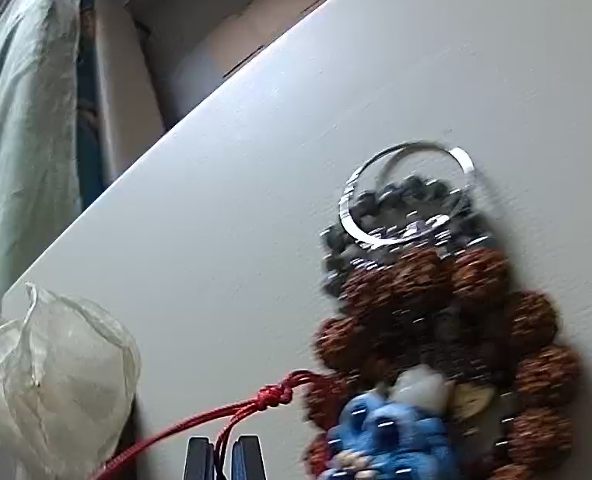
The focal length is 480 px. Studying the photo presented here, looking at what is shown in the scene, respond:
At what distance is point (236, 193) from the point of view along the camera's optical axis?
22.8 cm

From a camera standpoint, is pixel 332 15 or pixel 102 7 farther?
pixel 102 7

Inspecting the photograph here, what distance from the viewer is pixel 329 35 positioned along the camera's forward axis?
0.236 m

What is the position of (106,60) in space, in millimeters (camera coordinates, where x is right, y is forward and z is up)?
(-384, 928, 403)

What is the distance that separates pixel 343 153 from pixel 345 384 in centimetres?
10.2

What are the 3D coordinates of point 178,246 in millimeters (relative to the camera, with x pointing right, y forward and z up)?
(-59, 238, -3)

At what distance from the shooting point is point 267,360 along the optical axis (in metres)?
0.181

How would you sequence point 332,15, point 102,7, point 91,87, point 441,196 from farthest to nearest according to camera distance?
point 102,7 > point 91,87 > point 332,15 > point 441,196

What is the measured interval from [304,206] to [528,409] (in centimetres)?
12.1

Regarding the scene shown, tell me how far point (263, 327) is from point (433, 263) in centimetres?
8.1

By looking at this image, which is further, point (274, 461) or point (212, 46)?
point (212, 46)

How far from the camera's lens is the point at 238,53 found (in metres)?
1.103

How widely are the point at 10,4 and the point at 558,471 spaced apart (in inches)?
59.83

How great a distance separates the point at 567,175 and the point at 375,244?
7.2 cm

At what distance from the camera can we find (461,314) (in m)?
0.133

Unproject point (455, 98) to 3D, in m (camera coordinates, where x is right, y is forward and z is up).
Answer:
(0.064, 0.179, 0.058)

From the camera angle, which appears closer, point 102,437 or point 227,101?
point 102,437

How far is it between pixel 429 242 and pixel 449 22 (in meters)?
0.111

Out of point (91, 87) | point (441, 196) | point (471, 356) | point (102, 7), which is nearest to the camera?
point (471, 356)

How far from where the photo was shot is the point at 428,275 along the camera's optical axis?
133 millimetres

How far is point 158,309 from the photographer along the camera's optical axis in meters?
0.228

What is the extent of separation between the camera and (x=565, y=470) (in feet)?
0.355

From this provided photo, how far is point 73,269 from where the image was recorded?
0.952ft
